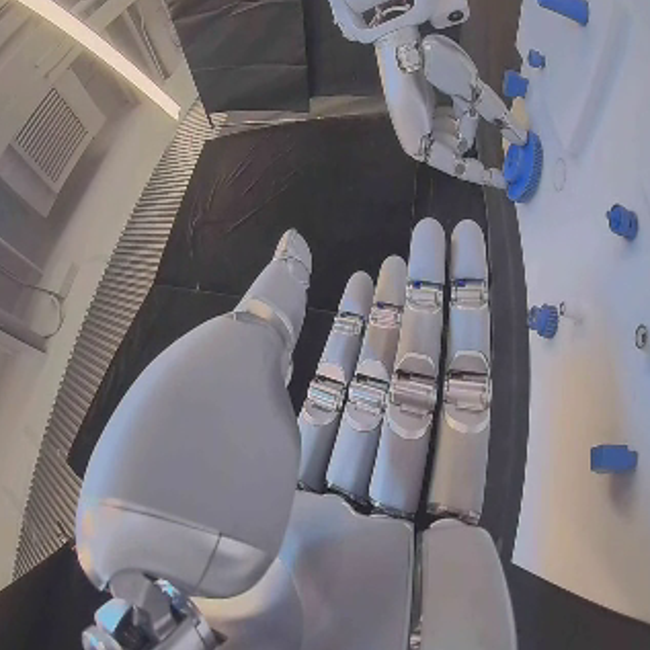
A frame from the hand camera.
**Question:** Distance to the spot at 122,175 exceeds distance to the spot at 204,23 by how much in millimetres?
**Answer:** 627 mm.

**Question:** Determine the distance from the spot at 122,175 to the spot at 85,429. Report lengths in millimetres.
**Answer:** 1457 mm.

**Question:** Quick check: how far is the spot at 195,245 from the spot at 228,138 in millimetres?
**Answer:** 542 mm.

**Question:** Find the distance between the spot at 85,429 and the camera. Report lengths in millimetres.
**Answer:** 820 mm.

